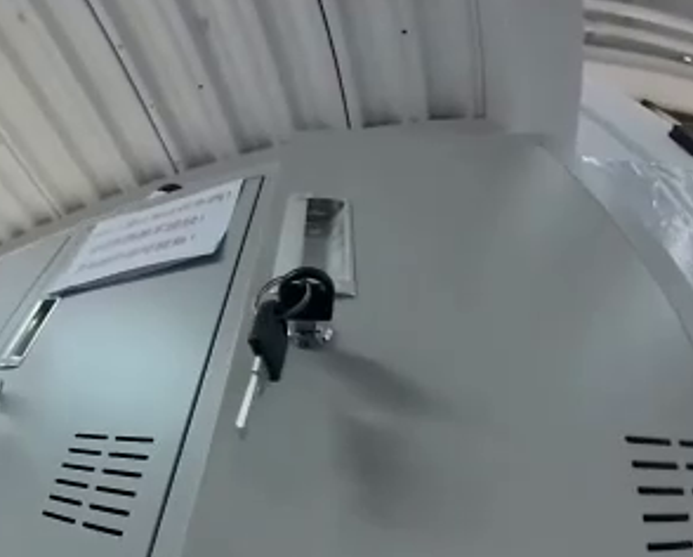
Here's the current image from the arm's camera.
### Find a door and give the pixel.
(474, 418)

### depth of the surface at (404, 90)
Measure in centimetres. A rough figure will do. Spell it out.
One hundred forty-one centimetres

### Has the surface at (510, 541) got more than 30 centimetres of space between it and the camera?
No

